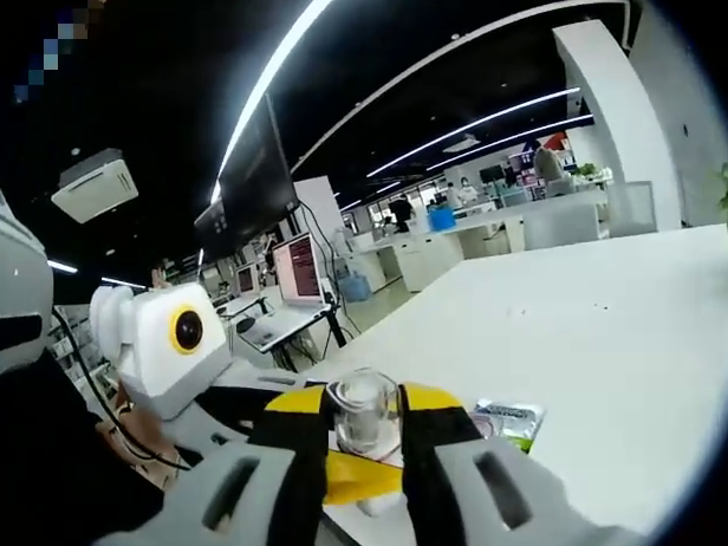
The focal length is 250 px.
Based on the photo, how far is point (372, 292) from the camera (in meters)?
4.033

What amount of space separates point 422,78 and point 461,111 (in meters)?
1.468

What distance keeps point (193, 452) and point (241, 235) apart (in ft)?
3.172

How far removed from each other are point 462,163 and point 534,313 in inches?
228.69

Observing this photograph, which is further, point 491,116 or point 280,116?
point 491,116

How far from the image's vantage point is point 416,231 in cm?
312.4

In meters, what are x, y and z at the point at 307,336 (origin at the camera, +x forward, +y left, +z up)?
(2.239, 0.525, -0.591)

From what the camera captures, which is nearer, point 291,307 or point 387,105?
point 291,307

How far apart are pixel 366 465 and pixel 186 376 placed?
105 mm

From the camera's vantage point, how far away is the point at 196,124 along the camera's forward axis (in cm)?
177.0

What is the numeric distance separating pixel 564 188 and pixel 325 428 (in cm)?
395.8

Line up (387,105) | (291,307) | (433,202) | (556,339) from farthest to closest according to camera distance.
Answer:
(433,202) > (387,105) > (291,307) > (556,339)

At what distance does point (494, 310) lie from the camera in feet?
1.983

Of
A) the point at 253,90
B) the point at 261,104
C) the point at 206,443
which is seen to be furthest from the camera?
the point at 253,90

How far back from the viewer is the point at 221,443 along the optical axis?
8.8cm

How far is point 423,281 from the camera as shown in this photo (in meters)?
3.103

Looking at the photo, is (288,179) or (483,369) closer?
(483,369)

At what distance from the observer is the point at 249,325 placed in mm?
851

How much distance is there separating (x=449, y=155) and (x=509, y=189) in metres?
2.559

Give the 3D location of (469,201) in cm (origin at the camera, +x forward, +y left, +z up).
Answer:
(503.8, -235.1, 159.6)

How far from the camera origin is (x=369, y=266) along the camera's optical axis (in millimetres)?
4016

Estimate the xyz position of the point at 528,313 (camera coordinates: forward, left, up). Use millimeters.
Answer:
(510, -405, -99)

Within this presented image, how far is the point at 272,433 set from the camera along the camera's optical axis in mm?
64
